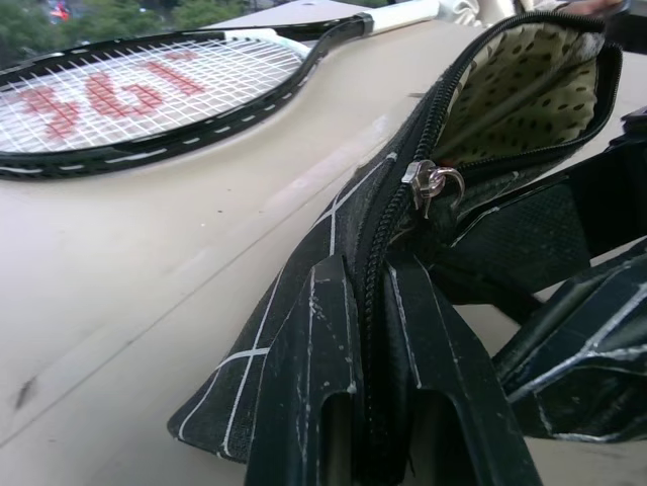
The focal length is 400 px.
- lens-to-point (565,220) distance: 132mm
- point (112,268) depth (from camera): 213mm
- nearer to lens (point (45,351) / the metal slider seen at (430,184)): The metal slider seen at (430,184)
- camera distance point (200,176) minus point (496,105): 150mm
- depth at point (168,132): 272mm
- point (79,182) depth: 268mm
